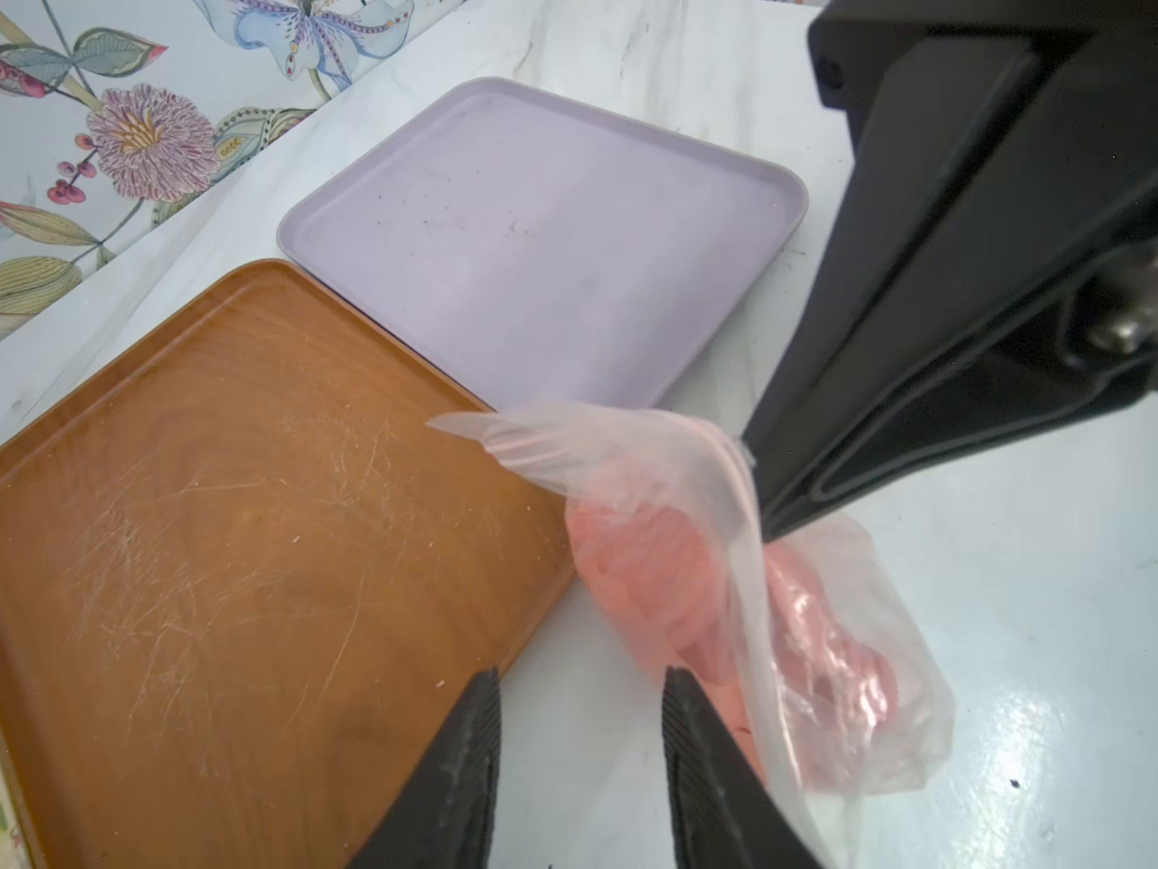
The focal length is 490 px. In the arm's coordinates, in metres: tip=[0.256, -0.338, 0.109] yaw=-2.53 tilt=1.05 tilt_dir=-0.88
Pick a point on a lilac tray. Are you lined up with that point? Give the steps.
Lilac tray: at (544, 237)
Where the gripper would land if it went straight down: (622, 729)
Error right in the image ≈ -0.037 m
Error up in the image ≈ 0.251 m
Image right, in the arm's axes = (cos(yaw), sin(yaw)) = (cos(-2.53), sin(-2.53)) = (-0.819, -0.574)
Image up, in the arm's axes = (-sin(yaw), cos(yaw)) = (0.574, -0.819)
Move = error right × image right + error up × image up = -0.037 × (-0.819, -0.574) + 0.251 × (0.574, -0.819) = (0.174, -0.184) m
New position = tip + move = (0.256, -0.338) + (0.174, -0.184) = (0.430, -0.522) m
Distance to move = √(0.174² + (-0.184)²) = 0.253 m
Lined up (within 0.02 m)? 0.253 ≥ 0.02, so no
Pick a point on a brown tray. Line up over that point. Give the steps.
Brown tray: at (245, 568)
Where the gripper would land if it went straight down: (622, 729)
Error right in the image ≈ -0.172 m
Error up in the image ≈ 0.062 m
Image right, in the arm's axes = (cos(yaw), sin(yaw)) = (cos(-2.53), sin(-2.53)) = (-0.819, -0.574)
Image up, in the arm's axes = (-sin(yaw), cos(yaw)) = (0.574, -0.819)
Move = error right × image right + error up × image up = -0.172 × (-0.819, -0.574) + 0.062 × (0.574, -0.819) = (0.176, 0.048) m
New position = tip + move = (0.256, -0.338) + (0.176, 0.048) = (0.432, -0.290) m
Distance to move = √(0.176² + 0.048²) = 0.182 m
Lined up before the move (within 0.02 m)? 0.182 ≥ 0.02, so no
